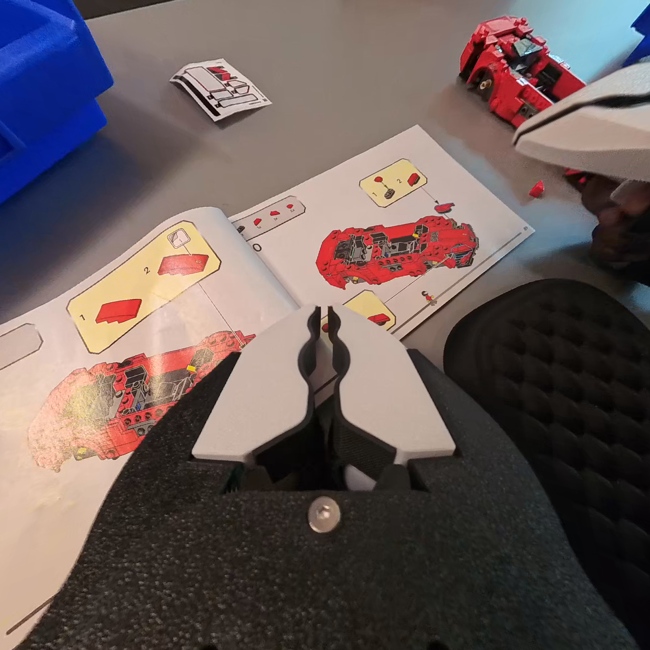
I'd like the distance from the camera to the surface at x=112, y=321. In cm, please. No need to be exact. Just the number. 14
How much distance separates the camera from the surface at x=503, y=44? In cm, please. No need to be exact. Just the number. 23
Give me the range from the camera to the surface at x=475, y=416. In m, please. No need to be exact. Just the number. 0.07
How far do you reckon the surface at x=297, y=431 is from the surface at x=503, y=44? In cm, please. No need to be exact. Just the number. 35
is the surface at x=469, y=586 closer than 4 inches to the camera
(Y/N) Y
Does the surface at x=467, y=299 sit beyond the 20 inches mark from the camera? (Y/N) N
